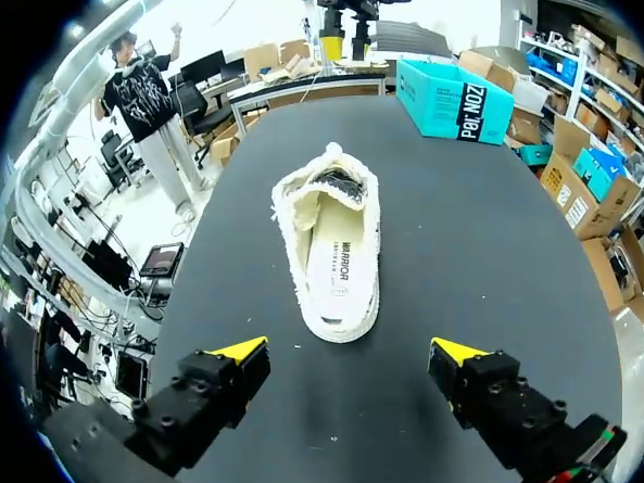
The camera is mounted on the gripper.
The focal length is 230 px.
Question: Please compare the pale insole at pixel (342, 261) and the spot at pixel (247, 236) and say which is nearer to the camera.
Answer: The pale insole at pixel (342, 261) is closest.

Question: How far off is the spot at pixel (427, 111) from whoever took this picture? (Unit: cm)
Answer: 38.7 cm from the camera.

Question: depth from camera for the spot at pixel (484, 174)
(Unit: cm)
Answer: The spot at pixel (484, 174) sits about 33.8 cm away.

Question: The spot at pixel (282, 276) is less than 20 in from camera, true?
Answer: yes

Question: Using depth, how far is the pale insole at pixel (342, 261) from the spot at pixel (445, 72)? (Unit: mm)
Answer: It's about 746 mm.

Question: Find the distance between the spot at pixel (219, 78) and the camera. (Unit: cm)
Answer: I'd estimate 224.8 cm.

